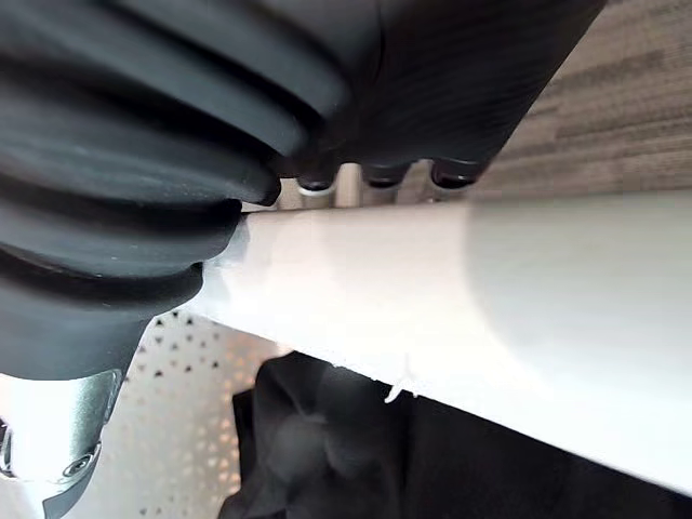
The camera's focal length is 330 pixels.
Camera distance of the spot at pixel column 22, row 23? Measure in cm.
3.4
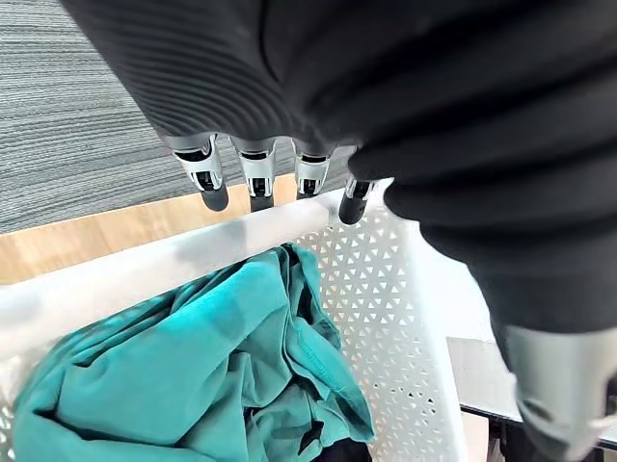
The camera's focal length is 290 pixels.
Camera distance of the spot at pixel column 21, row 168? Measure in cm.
50.3
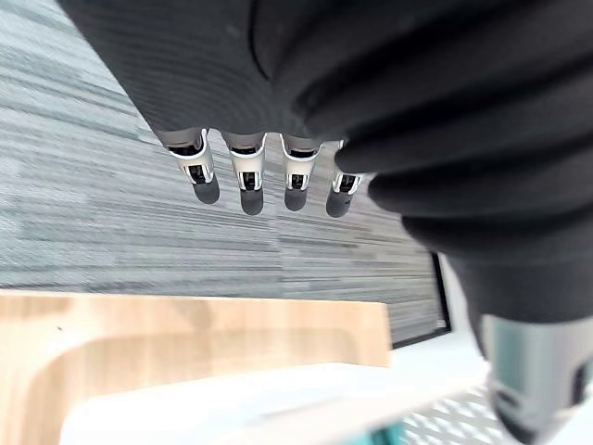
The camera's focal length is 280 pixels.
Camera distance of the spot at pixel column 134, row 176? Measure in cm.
63.2
